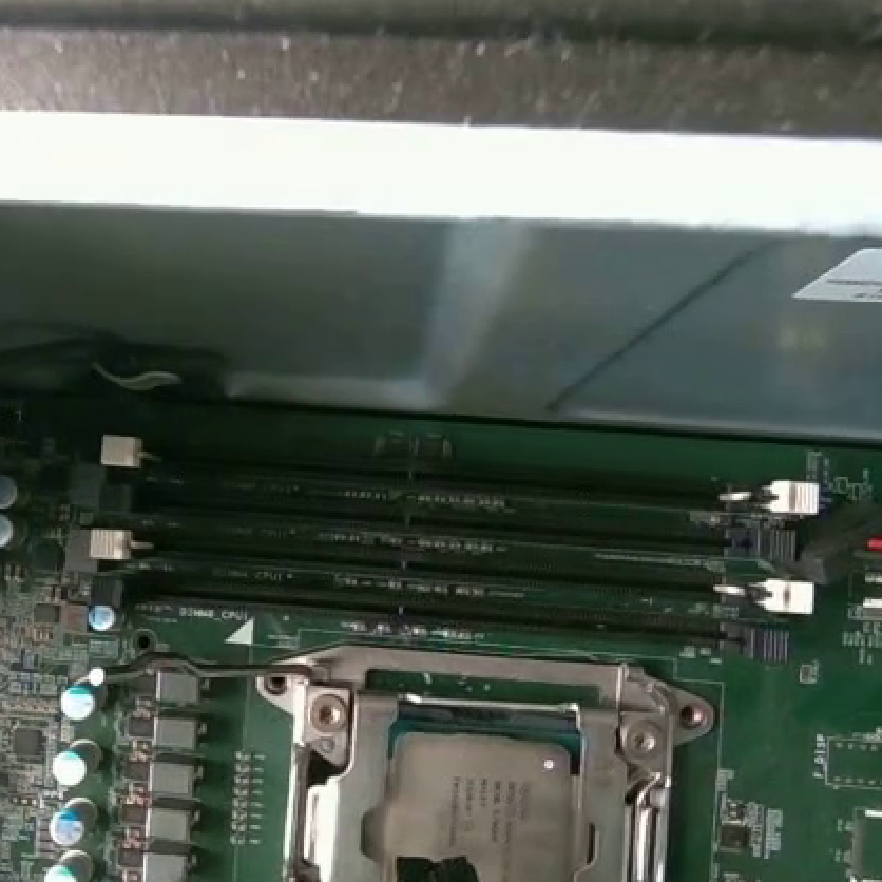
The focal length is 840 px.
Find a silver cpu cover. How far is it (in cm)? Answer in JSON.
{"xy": [418, 762], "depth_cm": 18.3}
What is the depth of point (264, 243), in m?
0.106
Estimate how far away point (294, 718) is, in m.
0.193
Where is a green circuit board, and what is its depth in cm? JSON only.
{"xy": [836, 794], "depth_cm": 18.5}
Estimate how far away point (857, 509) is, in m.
0.173
